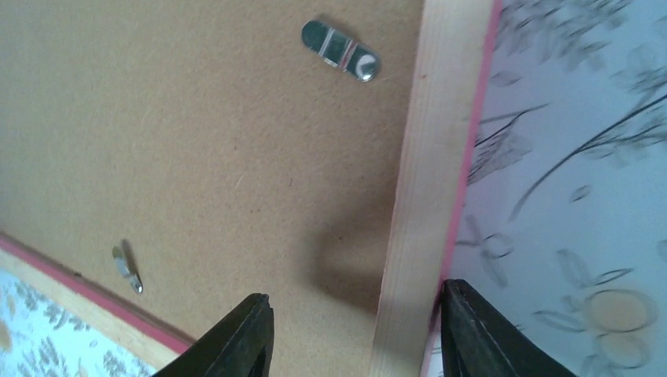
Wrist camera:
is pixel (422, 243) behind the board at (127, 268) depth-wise No.
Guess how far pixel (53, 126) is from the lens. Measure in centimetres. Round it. About 19 centimetres.
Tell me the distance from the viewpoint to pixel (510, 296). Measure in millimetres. About 92 millimetres.
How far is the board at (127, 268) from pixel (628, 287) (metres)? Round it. About 0.20 metres.
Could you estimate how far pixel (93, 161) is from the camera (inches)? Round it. About 7 inches.
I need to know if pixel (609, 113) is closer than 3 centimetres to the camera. No.
